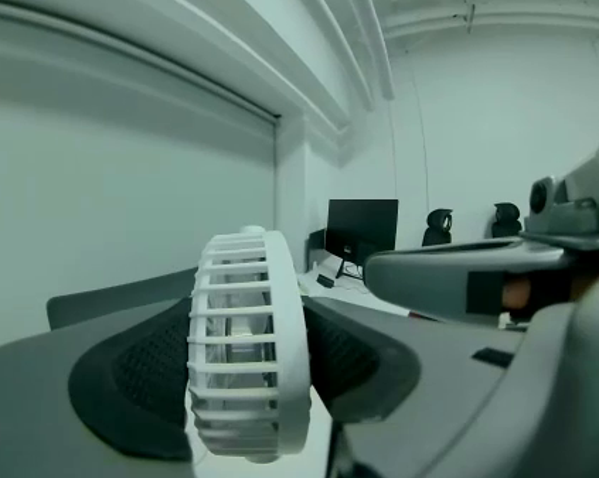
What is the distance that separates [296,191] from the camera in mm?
1312

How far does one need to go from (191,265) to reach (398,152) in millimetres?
2041

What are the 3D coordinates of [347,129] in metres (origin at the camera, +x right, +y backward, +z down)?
(0.546, -2.080, -1.111)

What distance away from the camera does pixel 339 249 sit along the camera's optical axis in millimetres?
1371

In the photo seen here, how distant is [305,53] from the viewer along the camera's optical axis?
3.275 feet

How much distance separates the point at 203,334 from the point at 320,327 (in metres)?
0.045

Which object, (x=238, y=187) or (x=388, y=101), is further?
(x=388, y=101)

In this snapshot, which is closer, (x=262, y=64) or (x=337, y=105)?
(x=262, y=64)

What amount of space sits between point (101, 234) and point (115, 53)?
63.9cm

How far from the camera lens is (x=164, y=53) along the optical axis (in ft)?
1.662

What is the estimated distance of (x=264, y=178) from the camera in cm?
124.5

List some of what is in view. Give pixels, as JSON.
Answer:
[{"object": "fan", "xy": [242, 309]}]

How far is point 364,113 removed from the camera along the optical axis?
78.92 inches

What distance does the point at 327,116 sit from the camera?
1757mm

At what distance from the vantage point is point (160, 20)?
351mm

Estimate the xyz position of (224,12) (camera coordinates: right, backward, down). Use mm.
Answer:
(-249, -535, -925)

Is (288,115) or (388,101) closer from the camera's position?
(288,115)

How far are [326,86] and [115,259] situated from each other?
162.2 cm
